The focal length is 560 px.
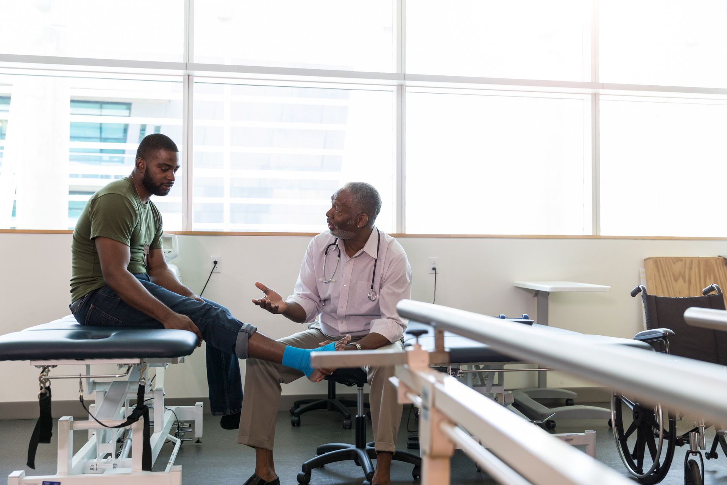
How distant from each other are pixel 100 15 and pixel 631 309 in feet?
12.7

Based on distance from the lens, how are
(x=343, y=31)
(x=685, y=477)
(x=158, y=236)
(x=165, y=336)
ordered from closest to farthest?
(x=165, y=336)
(x=685, y=477)
(x=158, y=236)
(x=343, y=31)

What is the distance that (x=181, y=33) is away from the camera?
11.5 feet

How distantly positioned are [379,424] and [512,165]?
2.36 meters

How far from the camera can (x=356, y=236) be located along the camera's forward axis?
2477 mm

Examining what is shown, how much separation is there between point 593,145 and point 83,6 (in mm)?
3425

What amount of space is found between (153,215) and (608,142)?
3.05 meters

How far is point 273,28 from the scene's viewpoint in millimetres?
3609

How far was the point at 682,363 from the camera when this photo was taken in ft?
1.44

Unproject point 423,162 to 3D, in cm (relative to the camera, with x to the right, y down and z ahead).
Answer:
(41, -54, 375)

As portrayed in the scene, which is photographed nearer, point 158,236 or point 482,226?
point 158,236

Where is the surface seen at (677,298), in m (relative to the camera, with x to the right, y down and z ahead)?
(1.55, 0.27, 2.75)

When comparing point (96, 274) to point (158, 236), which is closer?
point (96, 274)

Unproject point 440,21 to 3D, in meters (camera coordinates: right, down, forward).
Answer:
(0.52, -1.50, 3.77)

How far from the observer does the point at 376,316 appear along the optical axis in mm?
2492

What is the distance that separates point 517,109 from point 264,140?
1.75m

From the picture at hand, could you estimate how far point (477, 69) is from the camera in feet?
12.4

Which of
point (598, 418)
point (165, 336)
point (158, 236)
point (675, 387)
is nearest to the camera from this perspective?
point (675, 387)

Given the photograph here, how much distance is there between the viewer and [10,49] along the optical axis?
3348mm

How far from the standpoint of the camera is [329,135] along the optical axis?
3.65 m

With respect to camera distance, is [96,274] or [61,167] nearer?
[96,274]

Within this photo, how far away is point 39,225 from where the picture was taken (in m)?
3.37

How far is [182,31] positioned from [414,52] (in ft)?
4.90
